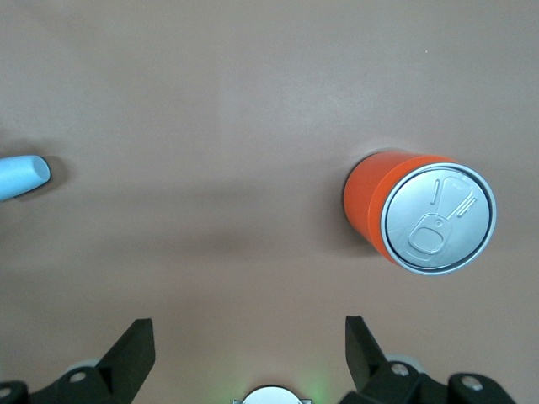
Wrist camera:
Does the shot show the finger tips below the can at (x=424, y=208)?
yes
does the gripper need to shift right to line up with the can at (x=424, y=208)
yes
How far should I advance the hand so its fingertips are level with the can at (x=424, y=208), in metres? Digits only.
0.296
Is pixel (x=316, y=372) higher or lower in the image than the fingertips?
lower
